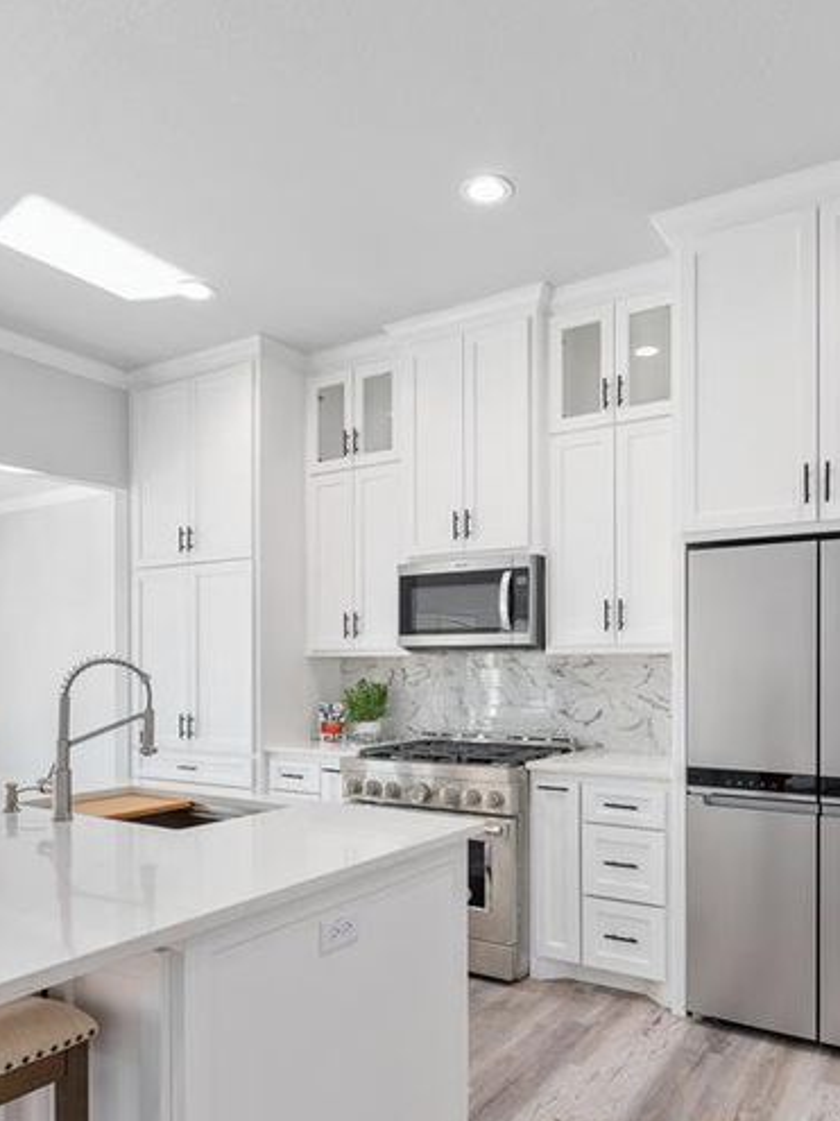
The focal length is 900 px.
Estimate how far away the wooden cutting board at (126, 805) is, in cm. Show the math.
Endpoints: (73, 804), (195, 804)
Physical size ~ 35.7 cm
Size in pixels = 195 - 73 = 122 px
Distance = focal length * physical size / size in pixels = 900 * 35.7 / 122 = 263.4 cm
